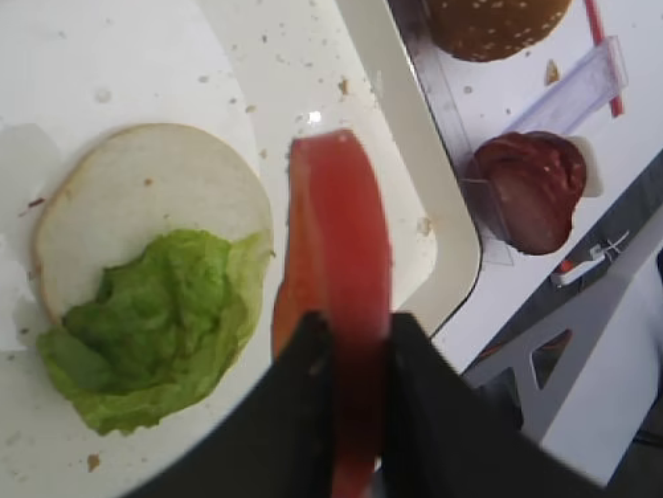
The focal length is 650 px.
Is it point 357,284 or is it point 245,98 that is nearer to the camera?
point 357,284

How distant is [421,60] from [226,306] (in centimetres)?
15.8

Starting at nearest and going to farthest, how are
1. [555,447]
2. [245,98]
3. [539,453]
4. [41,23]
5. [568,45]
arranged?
[539,453] < [41,23] < [245,98] < [568,45] < [555,447]

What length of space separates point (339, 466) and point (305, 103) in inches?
8.23

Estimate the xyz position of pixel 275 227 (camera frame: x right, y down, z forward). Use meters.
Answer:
(-0.025, -0.010, 0.288)

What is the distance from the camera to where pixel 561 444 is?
1.743 ft

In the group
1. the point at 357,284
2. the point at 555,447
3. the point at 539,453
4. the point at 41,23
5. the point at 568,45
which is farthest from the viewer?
the point at 555,447

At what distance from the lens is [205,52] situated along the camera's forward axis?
26.3 cm

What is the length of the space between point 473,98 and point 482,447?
313mm

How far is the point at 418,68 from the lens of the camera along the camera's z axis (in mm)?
320

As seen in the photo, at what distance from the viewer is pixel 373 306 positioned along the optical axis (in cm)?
10.6

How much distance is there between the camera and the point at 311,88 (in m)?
0.29

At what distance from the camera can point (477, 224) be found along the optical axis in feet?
1.16

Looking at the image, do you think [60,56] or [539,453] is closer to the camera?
[539,453]

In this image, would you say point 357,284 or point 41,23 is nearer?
point 357,284

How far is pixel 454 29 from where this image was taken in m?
0.29

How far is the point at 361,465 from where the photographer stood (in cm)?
11.4

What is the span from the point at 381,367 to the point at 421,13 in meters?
0.23

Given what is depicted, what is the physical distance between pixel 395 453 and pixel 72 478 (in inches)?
8.12

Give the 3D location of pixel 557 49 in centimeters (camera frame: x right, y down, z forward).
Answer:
(14.2, -12.5, 39.8)

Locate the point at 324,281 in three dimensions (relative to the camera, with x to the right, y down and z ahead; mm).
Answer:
(-1, 5, 107)

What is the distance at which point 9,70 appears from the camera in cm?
22.5

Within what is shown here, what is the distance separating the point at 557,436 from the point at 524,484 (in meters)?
0.51
